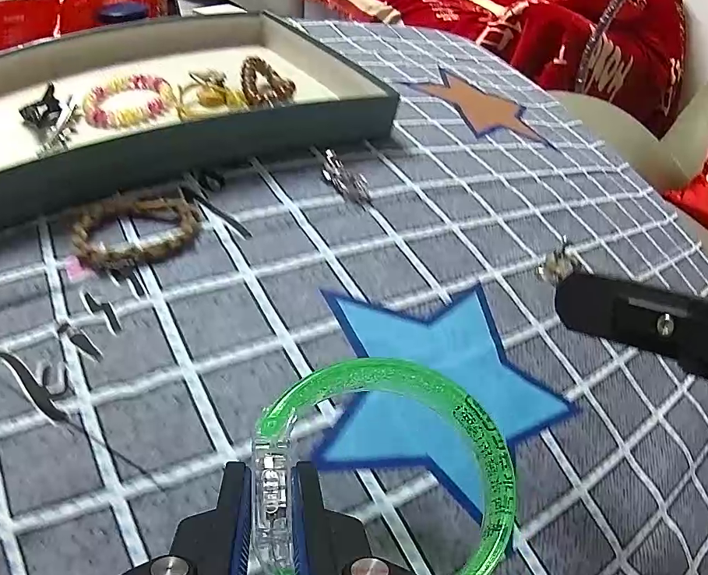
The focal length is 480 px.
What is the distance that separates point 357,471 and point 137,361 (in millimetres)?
95

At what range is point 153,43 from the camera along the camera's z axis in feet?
1.203

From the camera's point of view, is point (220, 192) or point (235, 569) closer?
point (235, 569)

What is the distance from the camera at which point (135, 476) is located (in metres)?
0.143

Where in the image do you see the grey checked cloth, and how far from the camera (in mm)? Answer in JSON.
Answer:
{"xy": [540, 226], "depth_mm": 316}

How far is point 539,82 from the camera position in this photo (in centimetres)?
92.3

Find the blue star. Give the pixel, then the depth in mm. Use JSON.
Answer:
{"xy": [453, 340], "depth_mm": 222}

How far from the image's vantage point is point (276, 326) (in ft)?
0.665

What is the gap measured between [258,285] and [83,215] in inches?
3.86

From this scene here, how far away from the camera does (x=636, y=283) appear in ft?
0.406

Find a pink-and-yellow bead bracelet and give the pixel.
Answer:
(132,101)

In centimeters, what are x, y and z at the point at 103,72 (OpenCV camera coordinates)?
(-19.9, -19.0, 33.8)

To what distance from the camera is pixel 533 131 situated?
443 mm

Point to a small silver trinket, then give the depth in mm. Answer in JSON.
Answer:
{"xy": [346, 183], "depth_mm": 285}

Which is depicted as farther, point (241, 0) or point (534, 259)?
point (241, 0)

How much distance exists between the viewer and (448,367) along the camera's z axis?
0.211 m

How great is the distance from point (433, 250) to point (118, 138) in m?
0.177

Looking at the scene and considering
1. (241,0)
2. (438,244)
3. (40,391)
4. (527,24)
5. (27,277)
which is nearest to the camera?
(40,391)

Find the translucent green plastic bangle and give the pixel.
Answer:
(494, 452)

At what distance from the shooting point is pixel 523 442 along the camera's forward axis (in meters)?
0.194

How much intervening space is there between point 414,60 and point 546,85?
1.864 feet

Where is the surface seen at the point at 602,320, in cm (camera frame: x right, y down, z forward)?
(7.5, 0.7, 13.1)
